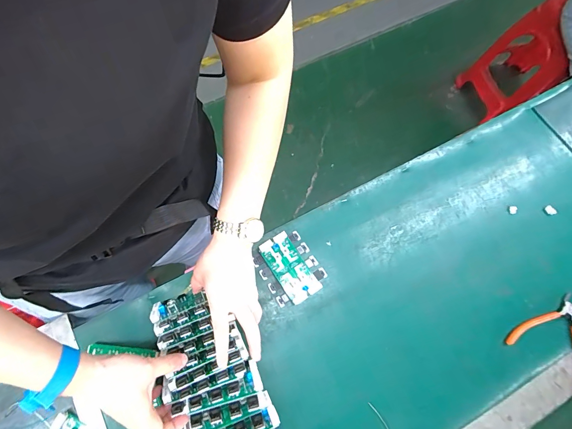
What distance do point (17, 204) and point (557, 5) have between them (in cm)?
188.1

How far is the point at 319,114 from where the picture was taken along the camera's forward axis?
5.340 ft

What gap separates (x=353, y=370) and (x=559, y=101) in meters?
0.709

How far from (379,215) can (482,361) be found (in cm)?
26.9

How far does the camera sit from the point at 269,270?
521 millimetres

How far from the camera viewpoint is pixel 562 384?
0.525 meters

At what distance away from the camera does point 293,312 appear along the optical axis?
50.9cm

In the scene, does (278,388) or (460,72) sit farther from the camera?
(460,72)

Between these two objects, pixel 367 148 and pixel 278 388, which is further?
pixel 367 148

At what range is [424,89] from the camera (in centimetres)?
194.8

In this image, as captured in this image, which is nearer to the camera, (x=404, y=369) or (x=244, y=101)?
(x=244, y=101)

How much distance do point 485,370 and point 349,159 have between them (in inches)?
42.85

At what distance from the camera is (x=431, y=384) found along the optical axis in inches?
19.40

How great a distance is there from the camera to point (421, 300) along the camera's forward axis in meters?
0.533

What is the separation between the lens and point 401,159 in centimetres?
145.9

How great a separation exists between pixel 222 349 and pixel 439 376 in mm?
336

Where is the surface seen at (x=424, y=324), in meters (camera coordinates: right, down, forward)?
(0.215, 0.173, 0.522)

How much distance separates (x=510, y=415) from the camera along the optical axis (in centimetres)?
49.9

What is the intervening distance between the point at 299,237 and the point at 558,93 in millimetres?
668

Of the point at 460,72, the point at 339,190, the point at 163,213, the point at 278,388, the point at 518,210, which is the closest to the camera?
the point at 163,213

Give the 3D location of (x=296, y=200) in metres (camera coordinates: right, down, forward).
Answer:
(0.041, -0.059, 1.404)

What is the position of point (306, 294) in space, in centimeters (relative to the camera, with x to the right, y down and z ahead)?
(3.0, 12.8, 50.9)

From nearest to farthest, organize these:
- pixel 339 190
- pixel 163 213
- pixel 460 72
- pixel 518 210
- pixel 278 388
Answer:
1. pixel 163 213
2. pixel 278 388
3. pixel 518 210
4. pixel 339 190
5. pixel 460 72
